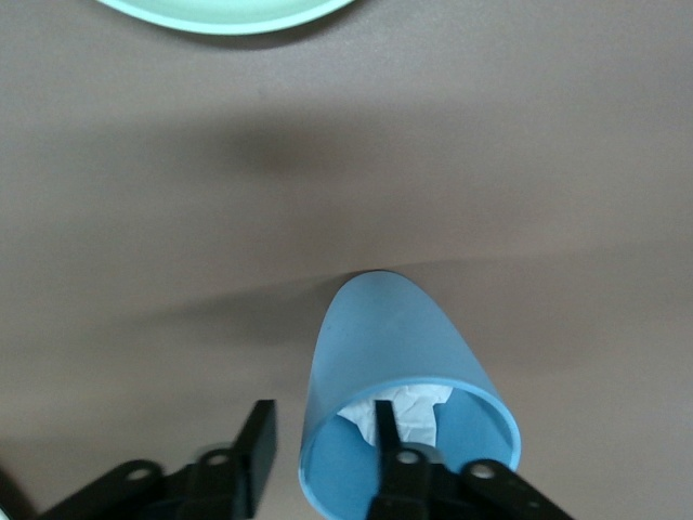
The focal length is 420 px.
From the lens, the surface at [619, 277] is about 24 centimeters away.
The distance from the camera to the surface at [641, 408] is 29 centimeters.
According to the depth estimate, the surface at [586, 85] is 20 centimeters from the camera.
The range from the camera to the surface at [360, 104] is 19 centimeters.
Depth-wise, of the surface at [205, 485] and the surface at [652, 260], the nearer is the surface at [205, 485].
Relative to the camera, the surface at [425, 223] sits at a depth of 22 centimeters.
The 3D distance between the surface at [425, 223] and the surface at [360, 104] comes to 7 centimeters.
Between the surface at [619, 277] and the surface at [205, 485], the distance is 24 centimeters.
